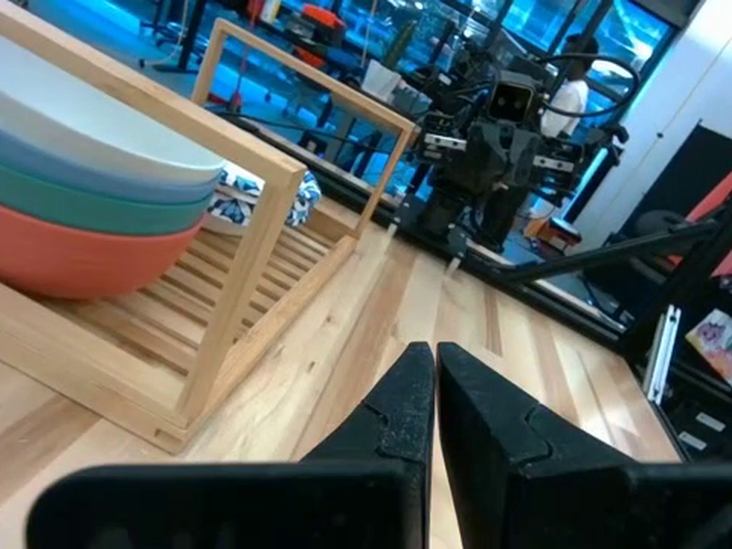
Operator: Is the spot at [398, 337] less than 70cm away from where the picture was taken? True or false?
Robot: true
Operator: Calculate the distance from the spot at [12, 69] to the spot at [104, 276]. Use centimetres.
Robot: 13.0cm
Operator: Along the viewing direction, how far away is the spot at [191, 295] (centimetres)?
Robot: 41.1cm
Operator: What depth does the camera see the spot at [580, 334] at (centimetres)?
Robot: 75.9cm
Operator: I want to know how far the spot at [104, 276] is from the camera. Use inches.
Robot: 12.0in
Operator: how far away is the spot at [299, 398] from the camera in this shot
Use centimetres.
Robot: 36.7cm
